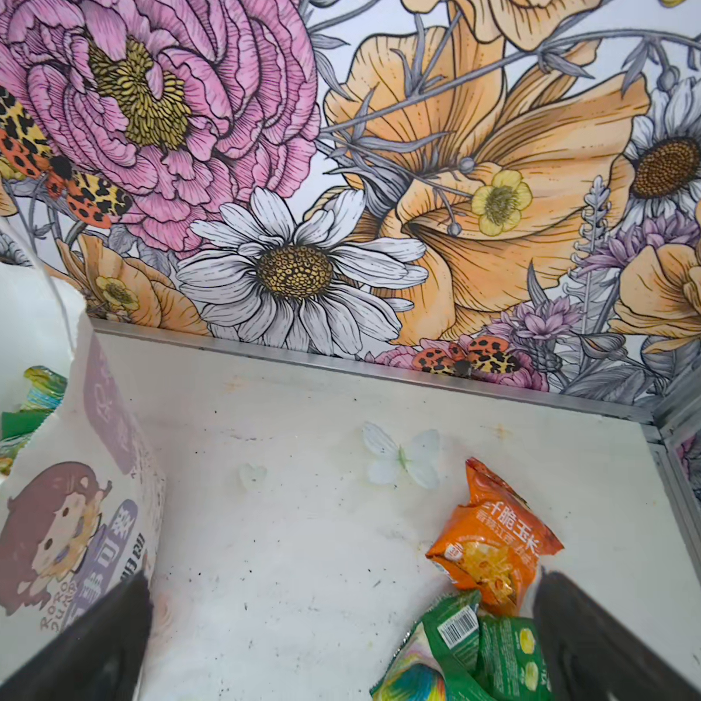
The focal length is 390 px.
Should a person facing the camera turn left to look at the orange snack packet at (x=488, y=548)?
Yes
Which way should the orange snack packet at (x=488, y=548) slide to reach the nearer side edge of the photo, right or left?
Right
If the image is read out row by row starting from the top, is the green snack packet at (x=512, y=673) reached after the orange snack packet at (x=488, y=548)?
Yes
